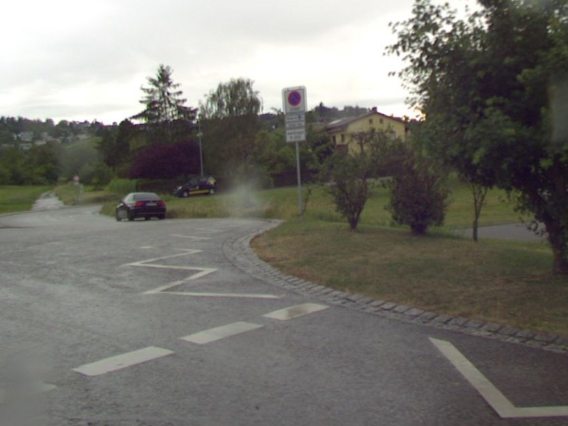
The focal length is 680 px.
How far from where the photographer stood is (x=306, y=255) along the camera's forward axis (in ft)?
34.0

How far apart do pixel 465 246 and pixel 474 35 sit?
15.1 feet

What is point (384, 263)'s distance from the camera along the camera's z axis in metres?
9.18

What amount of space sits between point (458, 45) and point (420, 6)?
0.61m

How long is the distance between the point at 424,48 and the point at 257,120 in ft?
218

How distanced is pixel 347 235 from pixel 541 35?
650cm

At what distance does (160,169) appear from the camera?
68.5 m

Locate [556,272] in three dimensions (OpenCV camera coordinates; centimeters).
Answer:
(318, 67, 790)

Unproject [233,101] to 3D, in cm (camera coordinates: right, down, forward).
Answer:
(-544, -1171, 7303)

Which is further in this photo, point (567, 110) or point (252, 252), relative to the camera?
point (252, 252)

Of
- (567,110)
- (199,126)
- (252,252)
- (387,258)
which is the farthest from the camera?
(199,126)

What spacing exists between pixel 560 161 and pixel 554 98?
70 centimetres

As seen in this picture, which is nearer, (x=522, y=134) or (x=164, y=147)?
(x=522, y=134)

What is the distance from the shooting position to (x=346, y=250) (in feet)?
34.6

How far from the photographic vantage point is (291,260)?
10.1 meters

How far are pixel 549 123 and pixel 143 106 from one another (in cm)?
7263

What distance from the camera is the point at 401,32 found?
21.9ft

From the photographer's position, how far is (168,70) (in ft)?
252

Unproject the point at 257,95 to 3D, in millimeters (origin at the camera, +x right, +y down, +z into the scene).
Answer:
(-2906, -12883, 75905)

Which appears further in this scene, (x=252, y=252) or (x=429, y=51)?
(x=252, y=252)

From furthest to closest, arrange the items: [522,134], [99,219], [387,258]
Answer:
[99,219] > [387,258] > [522,134]

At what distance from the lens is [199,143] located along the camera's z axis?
73.8m

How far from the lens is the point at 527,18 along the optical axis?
619 cm
